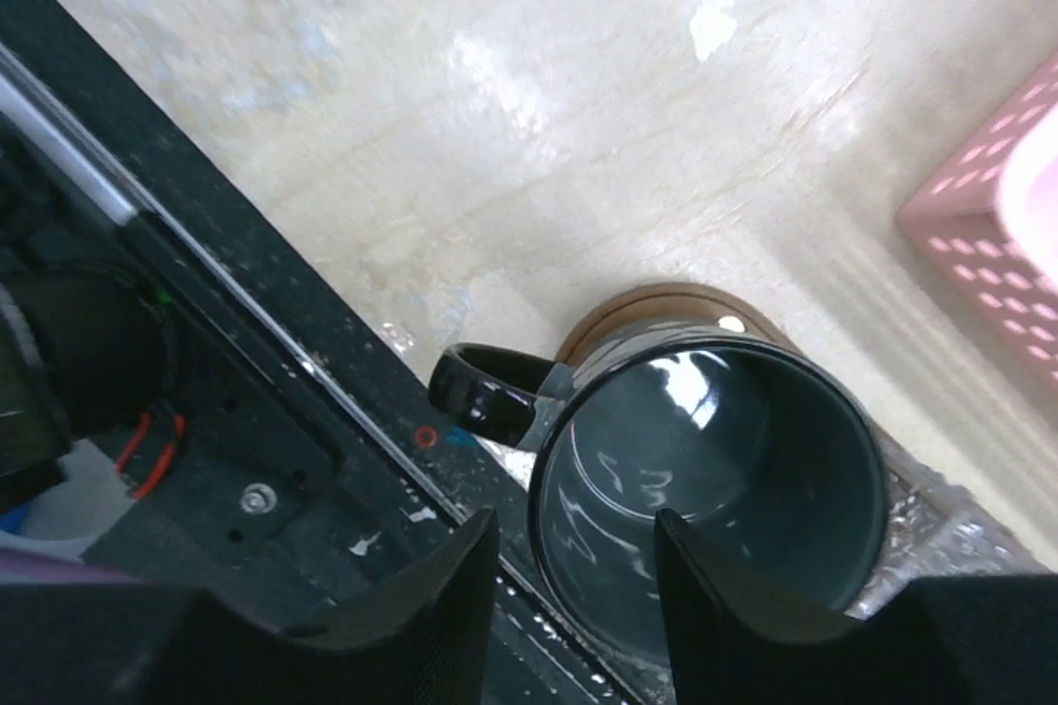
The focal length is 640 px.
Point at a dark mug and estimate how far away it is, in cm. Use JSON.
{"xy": [698, 425], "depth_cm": 24.0}
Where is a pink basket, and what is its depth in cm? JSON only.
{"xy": [1054, 216], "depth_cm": 25.5}
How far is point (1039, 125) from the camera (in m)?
0.17
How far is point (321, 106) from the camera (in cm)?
25.0
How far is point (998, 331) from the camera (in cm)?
25.8
